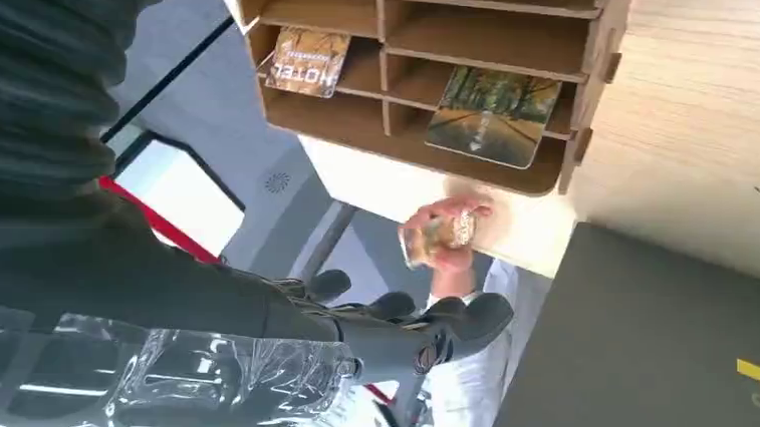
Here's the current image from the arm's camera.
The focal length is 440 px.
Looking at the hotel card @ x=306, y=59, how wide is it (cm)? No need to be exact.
Just about 4 centimetres.

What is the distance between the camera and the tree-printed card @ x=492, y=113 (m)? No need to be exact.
Close to 0.20 metres.

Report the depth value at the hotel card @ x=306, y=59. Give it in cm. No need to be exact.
Depth: 25 centimetres.

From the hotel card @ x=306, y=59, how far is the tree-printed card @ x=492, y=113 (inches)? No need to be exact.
Close to 5 inches.

